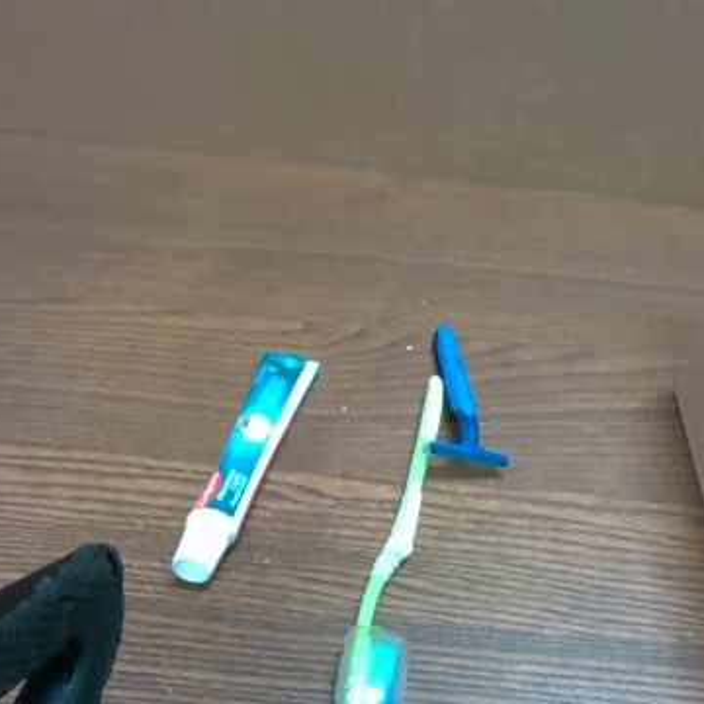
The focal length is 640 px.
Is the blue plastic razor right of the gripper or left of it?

right

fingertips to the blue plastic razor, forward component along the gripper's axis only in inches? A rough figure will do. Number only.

8

